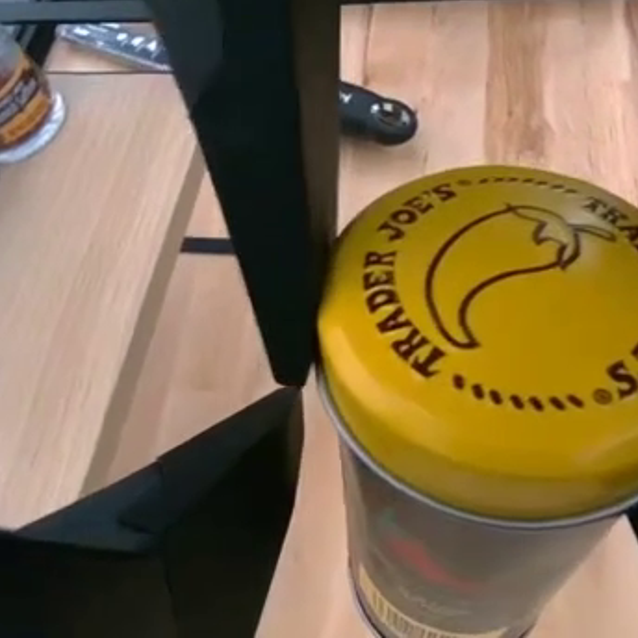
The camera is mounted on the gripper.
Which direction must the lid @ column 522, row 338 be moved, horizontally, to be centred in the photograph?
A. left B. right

A

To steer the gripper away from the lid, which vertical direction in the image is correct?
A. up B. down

B

